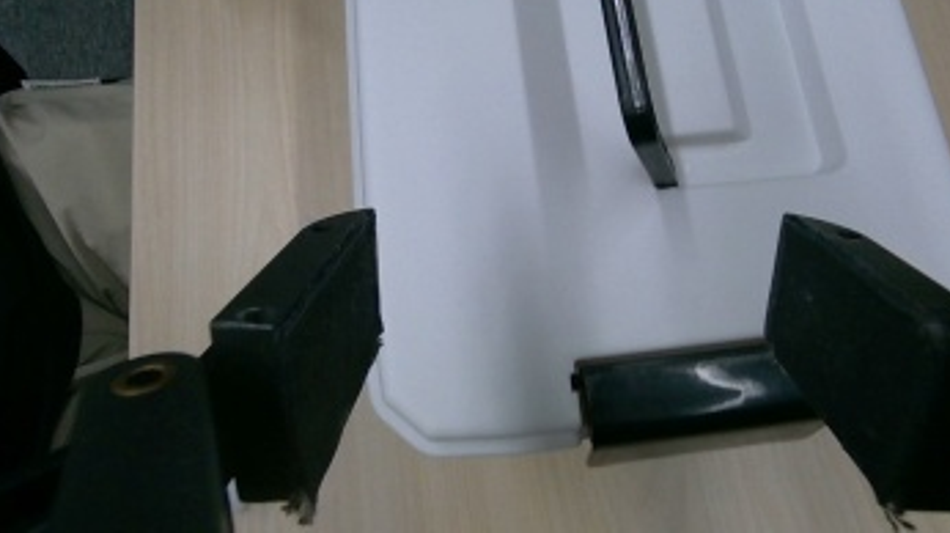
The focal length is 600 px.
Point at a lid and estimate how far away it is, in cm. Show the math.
Location: (484, 149)
Endpoints: (356, 169), (941, 120)
Size in pixels = sqrt((941 - 356)**2 + (169 - 120)**2) = 587 px
True size ~ 17.7 cm
Depth = focal length * true size / size in pixels = 600 * 17.7 / 587 = 18.1 cm
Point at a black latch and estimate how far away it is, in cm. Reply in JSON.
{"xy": [682, 399], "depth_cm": 15.5}
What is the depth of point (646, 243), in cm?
16.6
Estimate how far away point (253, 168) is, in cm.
32.1
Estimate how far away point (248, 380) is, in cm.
6.6
